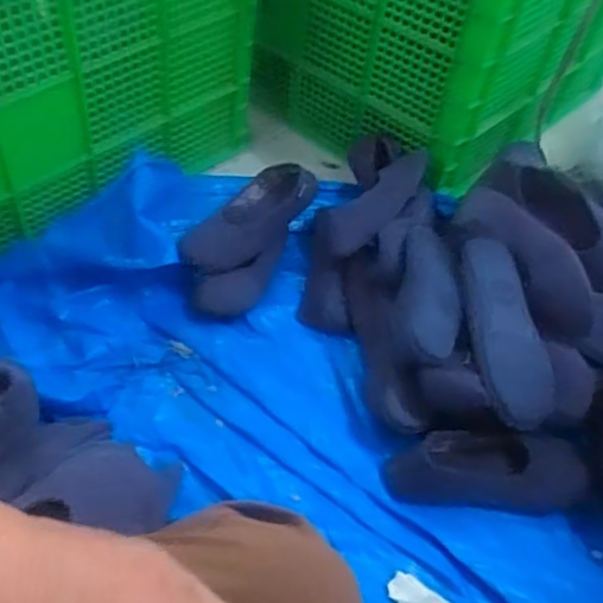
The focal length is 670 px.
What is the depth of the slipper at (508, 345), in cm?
86.1
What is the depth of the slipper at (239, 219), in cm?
108.5
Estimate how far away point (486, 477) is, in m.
0.830
